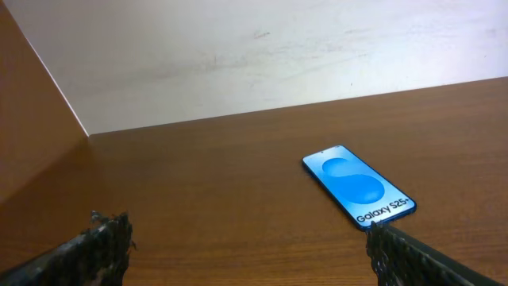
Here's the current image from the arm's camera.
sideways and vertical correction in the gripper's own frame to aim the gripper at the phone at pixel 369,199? right 14.1 centimeters / down 12.7 centimeters
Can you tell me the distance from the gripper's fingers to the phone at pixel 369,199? 26.3 centimeters
